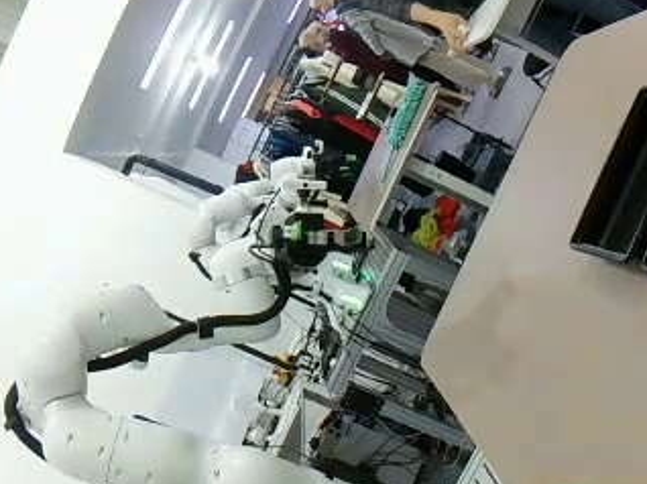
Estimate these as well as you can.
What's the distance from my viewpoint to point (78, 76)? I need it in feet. 13.3
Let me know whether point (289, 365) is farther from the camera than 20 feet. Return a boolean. False
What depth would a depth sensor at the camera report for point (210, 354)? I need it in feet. 9.2
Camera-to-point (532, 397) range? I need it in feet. 2.4
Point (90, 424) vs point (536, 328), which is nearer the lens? point (536, 328)
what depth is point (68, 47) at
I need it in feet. 13.3
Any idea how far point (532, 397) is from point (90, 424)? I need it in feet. 1.9
